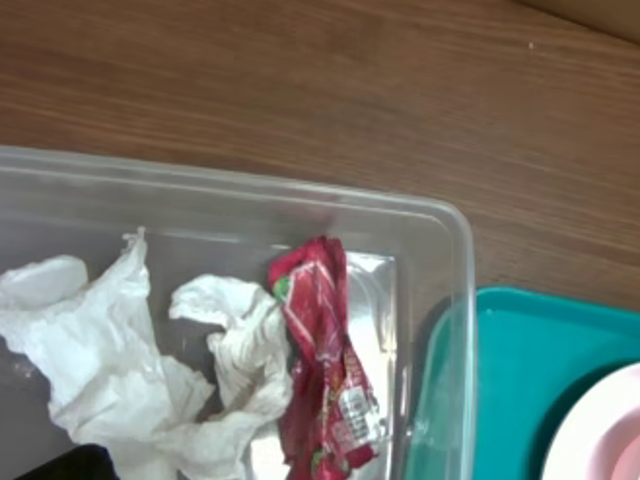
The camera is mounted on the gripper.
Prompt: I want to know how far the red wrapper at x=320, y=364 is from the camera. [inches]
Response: 13.9 inches

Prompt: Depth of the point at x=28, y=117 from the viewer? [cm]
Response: 40.0 centimetres

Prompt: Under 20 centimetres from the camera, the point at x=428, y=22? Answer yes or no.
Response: no

